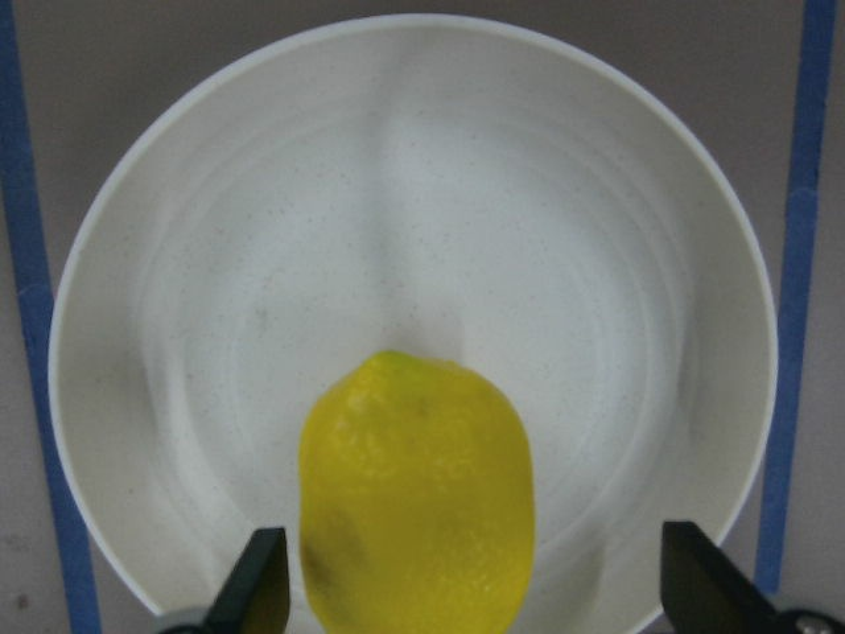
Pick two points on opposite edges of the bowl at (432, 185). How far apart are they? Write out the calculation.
Physical size ≈ 19.1 cm
Edges: (53, 325), (772, 322)
Size in the image = sqrt((772 - 53)^2 + (325 - 322)^2) = 719 px
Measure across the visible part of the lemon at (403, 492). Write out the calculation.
Physical size ≈ 5.5 cm
Edges: (301, 492), (531, 492)
Size in the image = 531 - 301 = 230 px
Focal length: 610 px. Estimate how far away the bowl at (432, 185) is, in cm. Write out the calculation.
Depth = focal length * physical size / size in the image = 610 * 19.1 / 719 = 16.2 cm
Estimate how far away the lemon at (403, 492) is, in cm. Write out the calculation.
Depth = focal length * physical size / size in the image = 610 * 5.5 / 230 = 14.6 cm
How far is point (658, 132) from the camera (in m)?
0.161
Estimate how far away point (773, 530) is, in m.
0.215
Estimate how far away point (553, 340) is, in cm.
19.0
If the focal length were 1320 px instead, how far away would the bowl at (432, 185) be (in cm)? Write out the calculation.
Depth = focal length * physical size / size in the image = 1320 * 19.1 / 719 = 35.1 cm
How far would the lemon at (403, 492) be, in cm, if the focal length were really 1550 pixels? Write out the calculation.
Depth = focal length * physical size / size in the image = 1550 * 5.5 / 230 = 37.1 cm
